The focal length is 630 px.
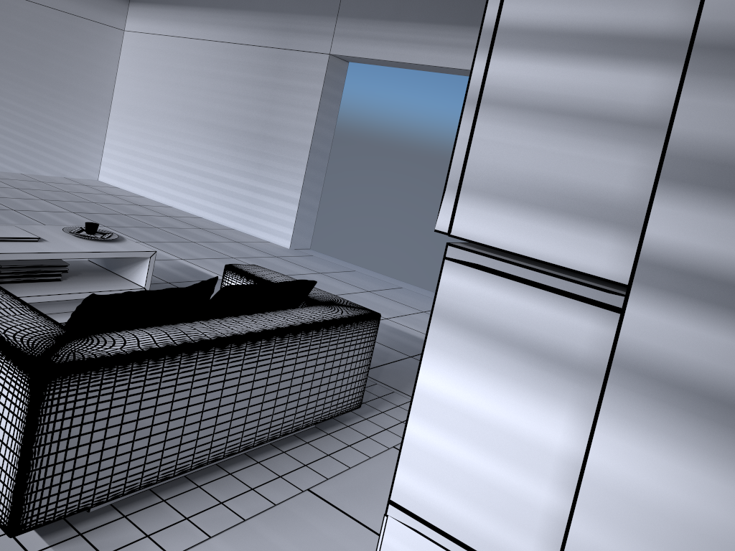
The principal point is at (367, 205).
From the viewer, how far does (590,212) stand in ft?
2.56

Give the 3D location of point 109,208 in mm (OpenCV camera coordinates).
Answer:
(-2973, 37, 7288)

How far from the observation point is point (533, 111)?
828 mm

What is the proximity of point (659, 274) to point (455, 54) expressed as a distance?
227 inches

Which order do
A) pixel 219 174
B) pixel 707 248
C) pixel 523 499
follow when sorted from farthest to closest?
pixel 219 174 → pixel 523 499 → pixel 707 248

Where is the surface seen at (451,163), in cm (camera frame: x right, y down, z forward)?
(12, -6, 90)

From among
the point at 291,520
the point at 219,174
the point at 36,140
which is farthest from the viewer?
the point at 36,140

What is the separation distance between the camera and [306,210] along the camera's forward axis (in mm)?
7255

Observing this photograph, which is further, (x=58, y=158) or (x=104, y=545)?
(x=58, y=158)

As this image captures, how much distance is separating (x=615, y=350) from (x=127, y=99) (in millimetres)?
9372

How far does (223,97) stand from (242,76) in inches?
15.4

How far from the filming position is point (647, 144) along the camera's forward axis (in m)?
0.75

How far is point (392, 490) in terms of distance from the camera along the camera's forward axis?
92cm

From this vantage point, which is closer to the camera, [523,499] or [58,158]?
[523,499]

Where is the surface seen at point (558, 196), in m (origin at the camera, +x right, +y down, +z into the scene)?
(0.24, -0.01, 0.80)

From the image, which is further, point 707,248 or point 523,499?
point 523,499

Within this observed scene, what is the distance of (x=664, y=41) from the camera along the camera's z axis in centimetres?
74

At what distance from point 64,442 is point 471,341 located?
55.8 inches

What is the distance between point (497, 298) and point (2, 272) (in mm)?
3404

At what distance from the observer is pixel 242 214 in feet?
25.0

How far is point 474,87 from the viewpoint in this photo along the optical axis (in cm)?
89

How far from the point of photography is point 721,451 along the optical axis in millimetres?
530

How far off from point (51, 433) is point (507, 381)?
1428mm
